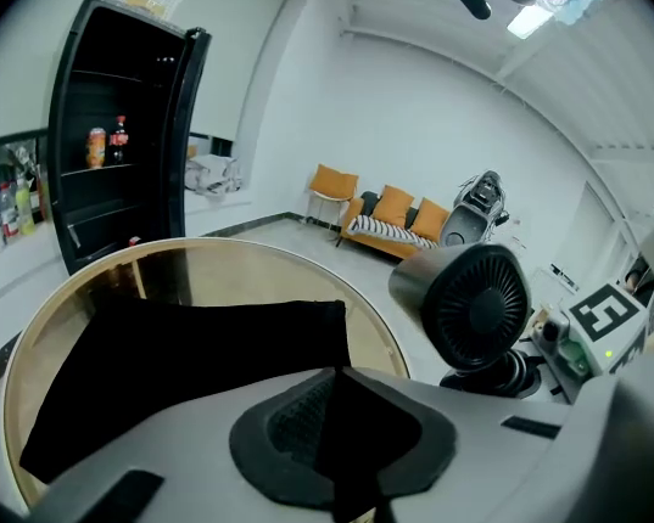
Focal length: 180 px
Give me the depth of point <288, 183>. Measure in m.
Answer:
Approximately 2.13 metres.
Of point <270, 254> and point <391, 266>, which is a longer way from the camera?
Answer:
Point <391, 266> is farther.
Tell me how far it is between point <301, 184> and point <288, 183>. Measure in m.
Answer:
Just about 0.27 metres.
the depth at point <393, 175> (m)?
Answer:
It's 2.12 metres away.
Compute the depth of point <274, 251> in camera coordinates. Measure in m.
Answer:
It's 0.46 metres away.
Give me the range from the camera to point <264, 127>. Measure in m.
Answer:
1.34 metres or so.
